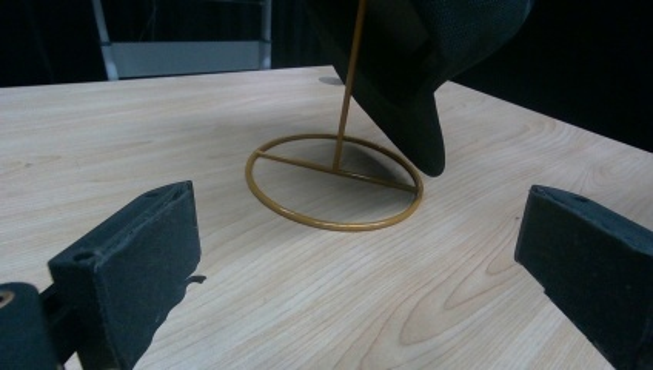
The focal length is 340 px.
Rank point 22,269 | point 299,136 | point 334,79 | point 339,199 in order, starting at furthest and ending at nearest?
1. point 334,79
2. point 299,136
3. point 339,199
4. point 22,269

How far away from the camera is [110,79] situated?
1469 mm

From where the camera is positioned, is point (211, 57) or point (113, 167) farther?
point (211, 57)

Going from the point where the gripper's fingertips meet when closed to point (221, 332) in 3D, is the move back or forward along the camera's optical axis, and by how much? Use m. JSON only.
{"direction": "forward", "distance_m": 0.053}

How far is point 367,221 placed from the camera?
255mm

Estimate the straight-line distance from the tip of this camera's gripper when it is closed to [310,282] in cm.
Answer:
10.2

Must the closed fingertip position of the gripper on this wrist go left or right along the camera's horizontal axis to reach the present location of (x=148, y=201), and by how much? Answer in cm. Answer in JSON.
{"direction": "left", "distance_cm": 5.0}

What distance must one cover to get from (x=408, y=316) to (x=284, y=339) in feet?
0.231

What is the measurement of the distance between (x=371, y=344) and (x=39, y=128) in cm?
35.7

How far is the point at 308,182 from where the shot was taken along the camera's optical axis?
0.955 ft

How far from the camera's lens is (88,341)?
0.058 meters

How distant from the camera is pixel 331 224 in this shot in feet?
0.793

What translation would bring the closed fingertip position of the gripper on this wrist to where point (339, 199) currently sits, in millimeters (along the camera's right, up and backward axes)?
(1, -4, -162)

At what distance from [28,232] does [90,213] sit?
0.033m

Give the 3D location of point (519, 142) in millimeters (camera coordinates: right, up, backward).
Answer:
(252, 56, -434)

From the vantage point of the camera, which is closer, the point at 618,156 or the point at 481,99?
the point at 618,156

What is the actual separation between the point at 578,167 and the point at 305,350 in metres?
0.395

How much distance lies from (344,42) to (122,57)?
159.3 cm

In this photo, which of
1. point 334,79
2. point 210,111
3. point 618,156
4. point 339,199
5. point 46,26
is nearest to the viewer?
point 339,199

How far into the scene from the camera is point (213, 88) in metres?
0.467

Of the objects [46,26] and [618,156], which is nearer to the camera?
[618,156]

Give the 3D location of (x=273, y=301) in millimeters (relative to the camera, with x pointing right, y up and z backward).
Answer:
(-30, -64, -186)

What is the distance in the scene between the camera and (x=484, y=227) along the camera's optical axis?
0.879 ft

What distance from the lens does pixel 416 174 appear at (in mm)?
314

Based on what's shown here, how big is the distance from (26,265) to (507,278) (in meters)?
0.291

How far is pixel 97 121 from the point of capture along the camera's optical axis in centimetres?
34.4

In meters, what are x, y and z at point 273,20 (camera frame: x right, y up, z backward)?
(-0.365, 1.126, -2.278)
